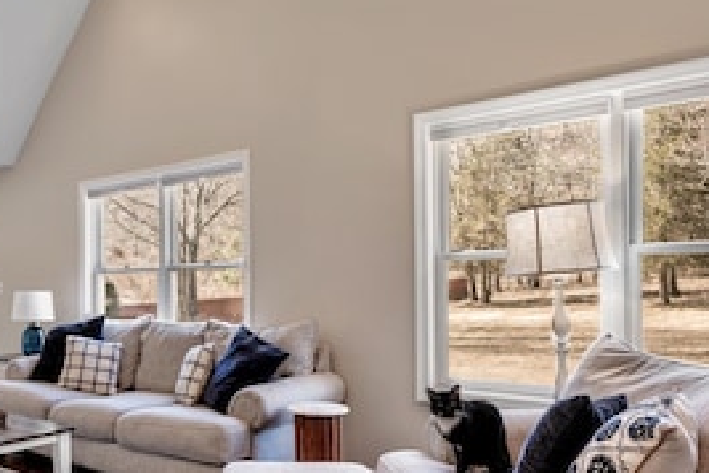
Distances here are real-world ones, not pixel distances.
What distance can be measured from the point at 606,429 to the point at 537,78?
204 centimetres

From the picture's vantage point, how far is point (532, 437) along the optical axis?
255cm

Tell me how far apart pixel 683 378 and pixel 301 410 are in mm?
1531

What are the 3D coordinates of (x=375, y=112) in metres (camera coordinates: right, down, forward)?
(0.07, -0.69, 4.25)

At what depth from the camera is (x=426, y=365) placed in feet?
13.2

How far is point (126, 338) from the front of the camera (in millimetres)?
4677

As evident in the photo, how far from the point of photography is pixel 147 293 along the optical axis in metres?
5.35

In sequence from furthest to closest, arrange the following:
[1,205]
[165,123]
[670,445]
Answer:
[1,205] → [165,123] → [670,445]

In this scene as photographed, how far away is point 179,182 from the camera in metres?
5.14

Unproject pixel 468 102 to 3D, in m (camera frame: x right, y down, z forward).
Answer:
(0.53, -0.68, 3.99)

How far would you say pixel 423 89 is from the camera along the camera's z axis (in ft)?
13.5

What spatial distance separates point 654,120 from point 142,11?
3.47m

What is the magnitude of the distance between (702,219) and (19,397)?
381cm

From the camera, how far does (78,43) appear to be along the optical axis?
5.62m

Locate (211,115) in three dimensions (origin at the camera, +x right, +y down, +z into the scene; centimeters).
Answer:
(-101, -83, 487)

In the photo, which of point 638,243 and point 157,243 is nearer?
point 638,243

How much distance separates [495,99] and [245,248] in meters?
1.75

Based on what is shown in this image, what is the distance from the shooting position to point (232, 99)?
4782 mm

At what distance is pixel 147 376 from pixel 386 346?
1.56 metres

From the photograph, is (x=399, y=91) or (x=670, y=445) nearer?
(x=670, y=445)

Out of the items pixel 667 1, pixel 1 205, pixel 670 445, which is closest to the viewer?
pixel 670 445

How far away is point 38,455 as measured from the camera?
14.4 ft
